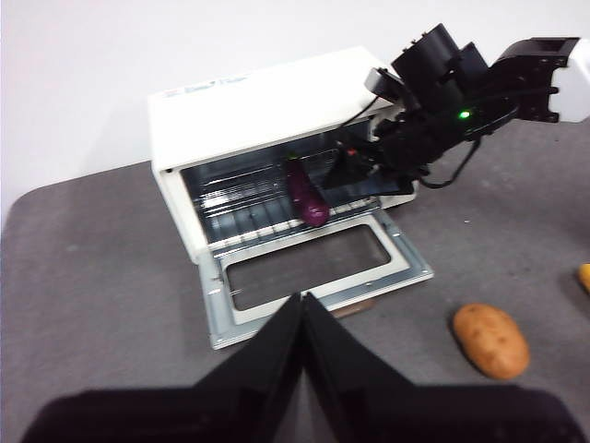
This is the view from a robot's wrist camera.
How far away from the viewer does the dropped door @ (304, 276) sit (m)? 0.619 m.
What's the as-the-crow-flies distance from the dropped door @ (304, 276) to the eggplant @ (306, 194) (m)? 0.129 m.
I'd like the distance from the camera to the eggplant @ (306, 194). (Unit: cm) 56.9 cm.
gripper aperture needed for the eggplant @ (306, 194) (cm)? 3.9 cm.
